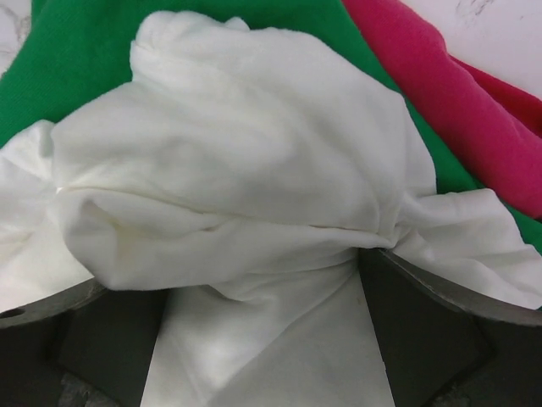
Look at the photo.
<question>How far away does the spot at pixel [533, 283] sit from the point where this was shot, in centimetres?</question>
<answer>About 11.9 centimetres</answer>
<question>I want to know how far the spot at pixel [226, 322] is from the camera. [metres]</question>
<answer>About 0.118 metres</answer>
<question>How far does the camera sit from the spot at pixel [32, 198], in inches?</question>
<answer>About 4.4 inches</answer>
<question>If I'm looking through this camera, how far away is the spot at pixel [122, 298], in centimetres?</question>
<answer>About 9.8 centimetres</answer>
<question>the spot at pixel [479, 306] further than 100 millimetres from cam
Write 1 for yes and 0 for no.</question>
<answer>0</answer>
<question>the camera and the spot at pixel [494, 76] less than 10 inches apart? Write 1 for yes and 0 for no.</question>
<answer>1</answer>
